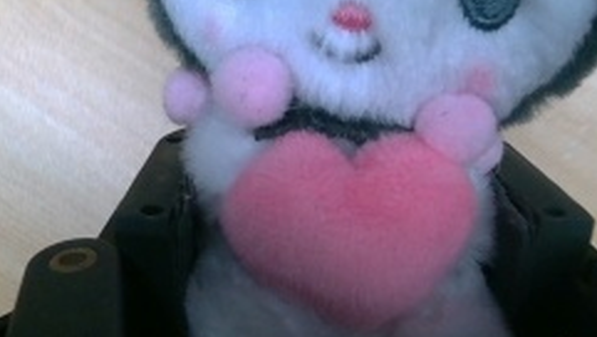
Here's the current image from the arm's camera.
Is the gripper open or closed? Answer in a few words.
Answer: Open, around the toy
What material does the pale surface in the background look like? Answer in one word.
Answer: Wood
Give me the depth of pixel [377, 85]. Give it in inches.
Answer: around 2.8 inches
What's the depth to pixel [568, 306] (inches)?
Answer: around 3.1 inches
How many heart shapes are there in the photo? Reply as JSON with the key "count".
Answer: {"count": 1}
